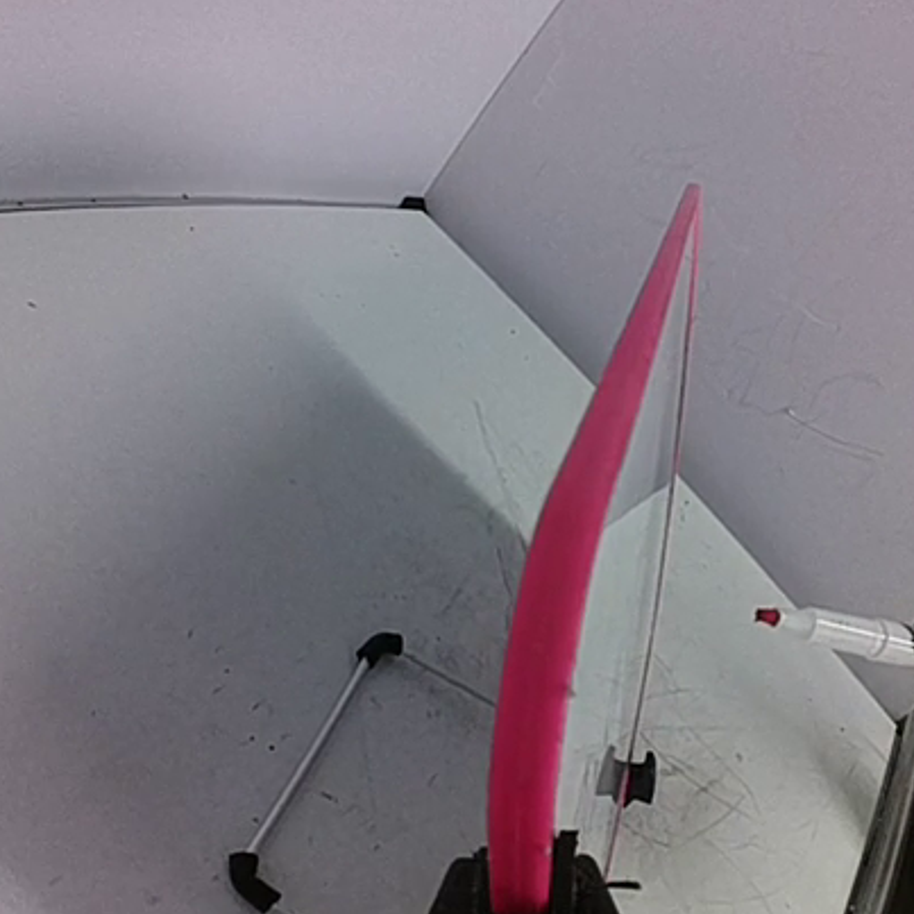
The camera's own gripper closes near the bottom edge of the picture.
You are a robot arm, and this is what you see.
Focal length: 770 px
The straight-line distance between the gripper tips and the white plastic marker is 0.110 meters.
